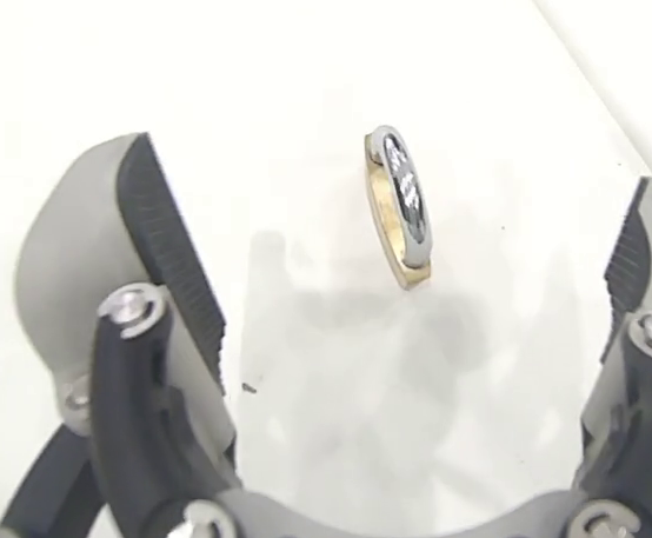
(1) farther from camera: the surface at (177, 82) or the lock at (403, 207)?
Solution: The surface at (177, 82)
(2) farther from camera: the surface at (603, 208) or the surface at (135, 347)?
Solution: The surface at (603, 208)
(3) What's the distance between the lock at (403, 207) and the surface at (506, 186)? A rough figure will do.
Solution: About 0.07 m
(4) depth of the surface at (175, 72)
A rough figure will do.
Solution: About 0.20 m
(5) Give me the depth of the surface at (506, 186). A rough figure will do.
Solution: About 0.19 m
